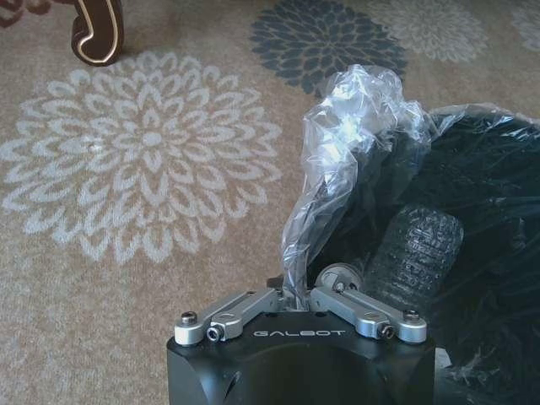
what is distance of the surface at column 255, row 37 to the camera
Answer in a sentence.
The surface at column 255, row 37 appears at a camera distance of 29.3 inches.

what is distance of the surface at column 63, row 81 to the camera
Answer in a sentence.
The surface at column 63, row 81 appears at a camera distance of 23.5 inches.

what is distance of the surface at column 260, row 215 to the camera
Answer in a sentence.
The surface at column 260, row 215 appears at a camera distance of 20.8 inches.

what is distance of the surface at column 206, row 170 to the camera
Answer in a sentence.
The surface at column 206, row 170 appears at a camera distance of 21.8 inches.

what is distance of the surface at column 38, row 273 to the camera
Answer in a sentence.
The surface at column 38, row 273 appears at a camera distance of 17.1 inches.

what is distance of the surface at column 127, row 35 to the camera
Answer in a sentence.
The surface at column 127, row 35 appears at a camera distance of 26.8 inches.

